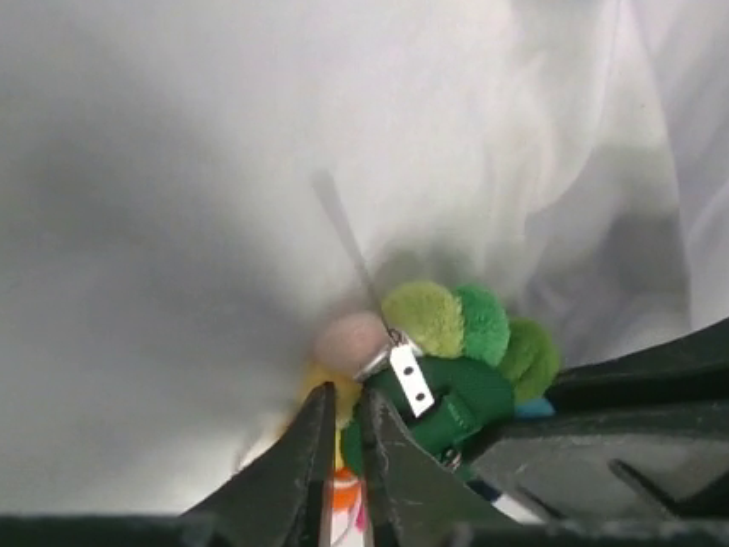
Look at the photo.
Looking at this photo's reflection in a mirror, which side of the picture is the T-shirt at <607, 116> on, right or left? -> Left.
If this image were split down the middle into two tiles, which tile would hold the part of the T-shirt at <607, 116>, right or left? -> Right.
